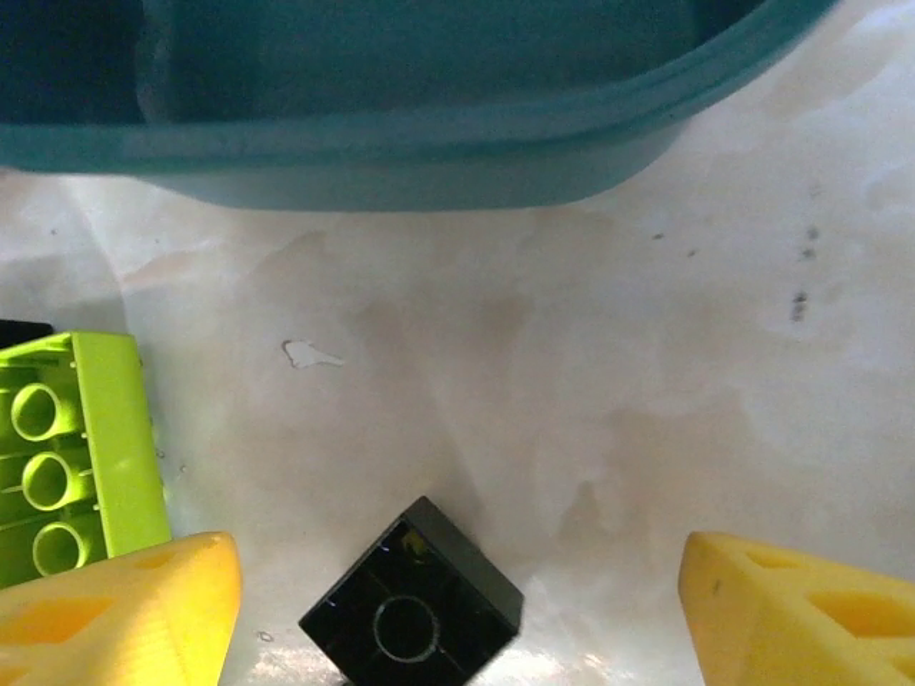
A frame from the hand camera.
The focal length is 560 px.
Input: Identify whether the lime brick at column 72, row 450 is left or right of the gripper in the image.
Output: left
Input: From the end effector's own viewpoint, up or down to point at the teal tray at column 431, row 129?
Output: up
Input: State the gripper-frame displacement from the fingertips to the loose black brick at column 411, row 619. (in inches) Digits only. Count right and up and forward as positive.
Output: (-0.4, -0.9, 0.3)
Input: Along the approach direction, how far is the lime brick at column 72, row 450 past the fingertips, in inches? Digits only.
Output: 1.4
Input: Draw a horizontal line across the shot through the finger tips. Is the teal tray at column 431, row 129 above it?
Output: yes
